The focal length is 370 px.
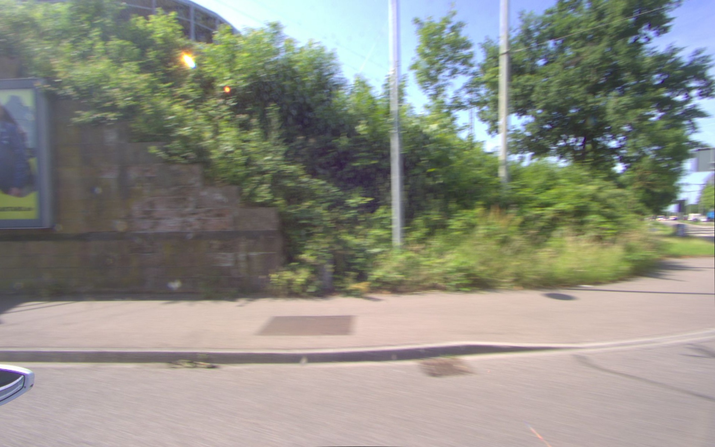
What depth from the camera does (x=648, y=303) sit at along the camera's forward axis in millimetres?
6672

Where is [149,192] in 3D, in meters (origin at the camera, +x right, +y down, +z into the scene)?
(-4.21, -0.73, 7.39)

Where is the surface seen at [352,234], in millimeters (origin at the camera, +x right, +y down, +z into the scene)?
(-137, 89, 8534)

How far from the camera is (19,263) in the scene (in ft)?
24.5

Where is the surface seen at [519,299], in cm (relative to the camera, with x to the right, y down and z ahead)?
(297, 121, 670)

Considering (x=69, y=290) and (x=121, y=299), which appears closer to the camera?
(x=121, y=299)

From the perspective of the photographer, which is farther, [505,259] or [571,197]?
[571,197]

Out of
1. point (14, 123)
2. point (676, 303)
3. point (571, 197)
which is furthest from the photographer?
point (571, 197)

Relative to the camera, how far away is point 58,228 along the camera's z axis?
296 inches

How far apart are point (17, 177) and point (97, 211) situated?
5.12 feet

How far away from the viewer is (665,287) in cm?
811

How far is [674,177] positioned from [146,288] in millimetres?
30495

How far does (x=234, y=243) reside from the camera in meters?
7.23

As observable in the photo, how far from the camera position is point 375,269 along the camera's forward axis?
301 inches

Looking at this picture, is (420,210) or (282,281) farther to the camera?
(420,210)

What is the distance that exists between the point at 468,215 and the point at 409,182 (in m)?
1.75

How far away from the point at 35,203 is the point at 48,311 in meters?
2.51

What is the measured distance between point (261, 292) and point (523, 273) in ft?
17.8

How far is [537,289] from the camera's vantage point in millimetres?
7661

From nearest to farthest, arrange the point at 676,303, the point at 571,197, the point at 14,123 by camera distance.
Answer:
the point at 676,303 < the point at 14,123 < the point at 571,197

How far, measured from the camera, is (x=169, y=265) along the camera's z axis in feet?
23.9

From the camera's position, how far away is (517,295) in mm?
6954

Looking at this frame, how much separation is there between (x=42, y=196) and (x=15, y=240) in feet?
4.00
